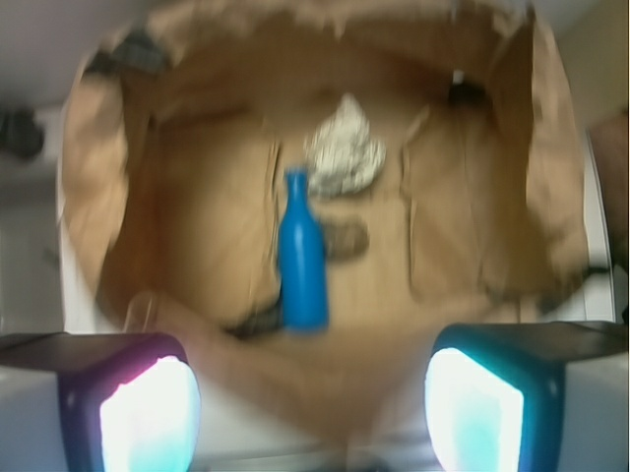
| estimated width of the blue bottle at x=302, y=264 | 31mm. |
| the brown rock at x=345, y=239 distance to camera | 220mm. |
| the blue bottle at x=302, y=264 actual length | 111mm. |
